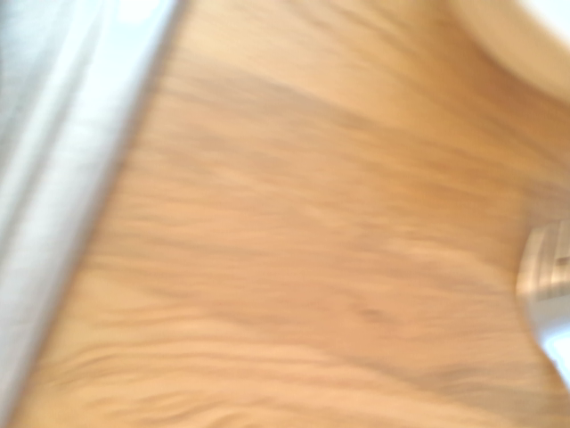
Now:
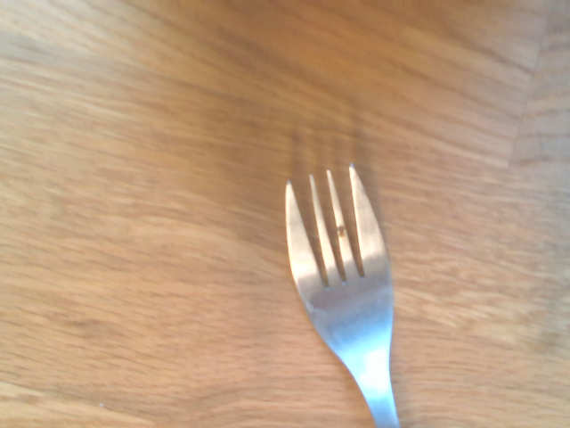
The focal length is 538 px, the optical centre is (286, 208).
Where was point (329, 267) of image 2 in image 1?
[542, 287]
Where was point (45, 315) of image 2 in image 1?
[345, 304]
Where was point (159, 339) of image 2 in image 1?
[421, 328]
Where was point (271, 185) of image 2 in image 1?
[507, 225]
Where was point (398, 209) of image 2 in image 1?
out of view
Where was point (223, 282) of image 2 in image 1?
[468, 291]
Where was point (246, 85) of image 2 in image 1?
[496, 154]
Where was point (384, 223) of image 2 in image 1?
out of view
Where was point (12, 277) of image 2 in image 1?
[325, 276]
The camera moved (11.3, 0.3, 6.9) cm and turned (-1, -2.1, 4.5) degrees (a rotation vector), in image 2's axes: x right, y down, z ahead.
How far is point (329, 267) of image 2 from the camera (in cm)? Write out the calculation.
Match in image 1: (542, 287)
Lens distortion: small
Without the rotation = (542, 287) rotated by (1, 2.1, -4.5) degrees = (571, 257)
Shift in x = 571 - 329 = 242 px
Pixels from centre = 571 - 286 = 285 px
Depth = (focal length * move right - pixels from centre * move ahead) / shift = (538 * 11.3 - 285 * 6.9) / 242 = (6079.4 - 1966.5) / 242 = 4112.9 / 242 = 17.0 cm
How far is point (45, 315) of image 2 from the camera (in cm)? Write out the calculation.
Match in image 1: (345, 304)
Lens distortion: small
Without the rotation = (345, 304) rotated by (1, 2.1, -4.5) degrees = (372, 289)
Shift in x = 372 - 45 = 327 px
Pixels from centre = 372 - 286 = 86 px
Depth = (focal length * move right - pixels from centre * move ahead) / shift = (538 * 11.3 - 86 * 6.9) / 327 = (6079.4 - 593.4) / 327 = 5486 / 327 = 16.8 cm
